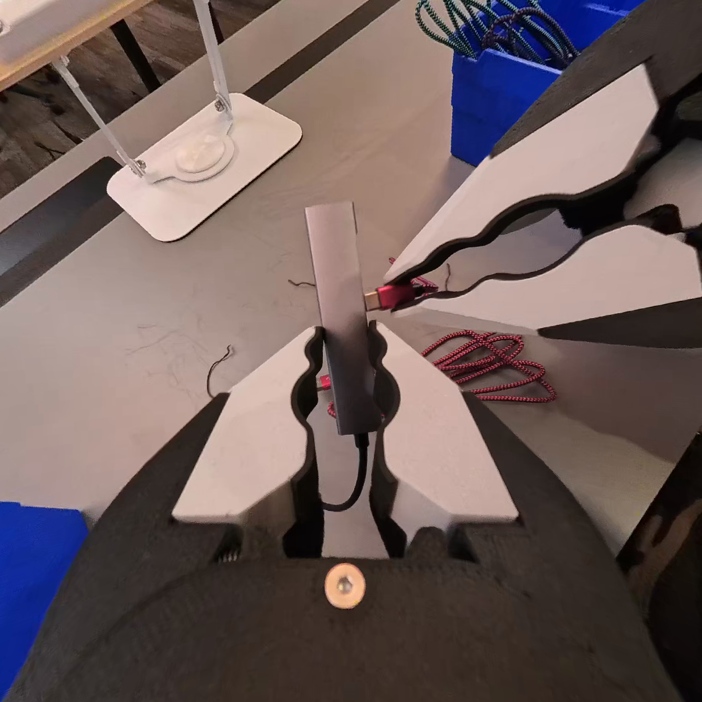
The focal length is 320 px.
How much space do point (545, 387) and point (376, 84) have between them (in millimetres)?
433

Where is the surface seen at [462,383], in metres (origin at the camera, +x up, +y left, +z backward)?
(-0.027, -0.089, -0.263)

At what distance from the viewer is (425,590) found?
4.8 cm

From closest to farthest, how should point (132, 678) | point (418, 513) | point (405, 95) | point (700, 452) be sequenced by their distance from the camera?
point (132, 678) < point (418, 513) < point (700, 452) < point (405, 95)

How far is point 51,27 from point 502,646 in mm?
407

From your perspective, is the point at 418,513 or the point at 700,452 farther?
the point at 700,452

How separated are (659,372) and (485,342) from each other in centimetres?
12.5

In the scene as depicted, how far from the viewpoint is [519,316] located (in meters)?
0.117

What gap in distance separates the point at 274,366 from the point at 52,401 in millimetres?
332

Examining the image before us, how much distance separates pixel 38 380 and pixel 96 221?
0.207 metres

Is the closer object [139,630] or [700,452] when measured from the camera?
[139,630]

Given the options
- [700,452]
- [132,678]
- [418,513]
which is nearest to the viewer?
[132,678]

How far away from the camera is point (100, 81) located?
1976 mm

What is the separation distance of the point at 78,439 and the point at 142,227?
0.243 metres

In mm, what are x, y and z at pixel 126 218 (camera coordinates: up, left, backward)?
(159, 273, -395)

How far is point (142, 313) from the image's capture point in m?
0.333

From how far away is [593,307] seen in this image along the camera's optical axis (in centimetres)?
10.4

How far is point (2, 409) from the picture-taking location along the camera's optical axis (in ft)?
1.010

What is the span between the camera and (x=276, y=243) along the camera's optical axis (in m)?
0.348

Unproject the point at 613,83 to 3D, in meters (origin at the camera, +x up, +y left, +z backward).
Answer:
(0.075, -0.073, -0.094)

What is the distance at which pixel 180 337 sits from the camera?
316mm

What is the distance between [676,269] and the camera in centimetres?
9.2
